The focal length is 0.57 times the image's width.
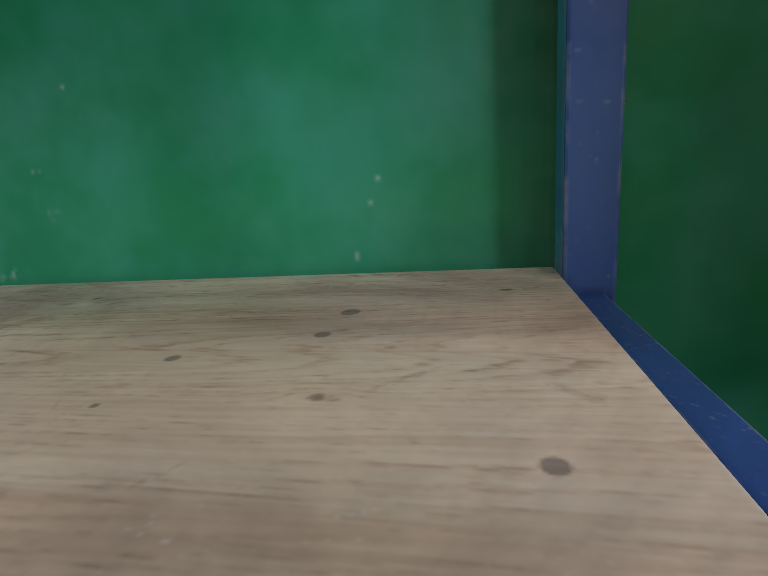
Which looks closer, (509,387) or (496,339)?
(509,387)

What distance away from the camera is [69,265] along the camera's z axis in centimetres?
59.8

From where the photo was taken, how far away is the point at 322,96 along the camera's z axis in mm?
481

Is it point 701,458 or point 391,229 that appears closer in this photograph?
point 701,458

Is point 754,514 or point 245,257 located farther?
point 245,257

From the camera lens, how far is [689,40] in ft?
1.331

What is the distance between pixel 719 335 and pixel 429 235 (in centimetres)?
31.6

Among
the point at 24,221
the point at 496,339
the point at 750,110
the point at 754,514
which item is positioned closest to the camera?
the point at 754,514

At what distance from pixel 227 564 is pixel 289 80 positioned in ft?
1.576

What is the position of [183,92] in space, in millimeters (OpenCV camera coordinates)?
(-230, -224, 511)

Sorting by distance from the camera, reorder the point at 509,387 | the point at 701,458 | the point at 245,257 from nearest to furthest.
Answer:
the point at 701,458
the point at 509,387
the point at 245,257

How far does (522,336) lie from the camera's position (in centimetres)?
24.7

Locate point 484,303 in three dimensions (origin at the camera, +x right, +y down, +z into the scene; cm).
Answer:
(7.2, 1.1, 31.8)

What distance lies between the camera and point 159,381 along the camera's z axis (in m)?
0.223

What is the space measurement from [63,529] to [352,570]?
85mm

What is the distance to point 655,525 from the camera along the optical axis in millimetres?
111

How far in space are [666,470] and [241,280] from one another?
420 millimetres

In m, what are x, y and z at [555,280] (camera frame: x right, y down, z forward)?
(0.142, -0.006, 0.370)

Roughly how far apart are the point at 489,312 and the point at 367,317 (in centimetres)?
8.2

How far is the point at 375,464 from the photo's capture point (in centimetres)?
14.4

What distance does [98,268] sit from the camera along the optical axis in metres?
0.590

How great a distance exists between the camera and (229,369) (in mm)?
232

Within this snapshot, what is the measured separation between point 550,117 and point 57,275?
64.9cm
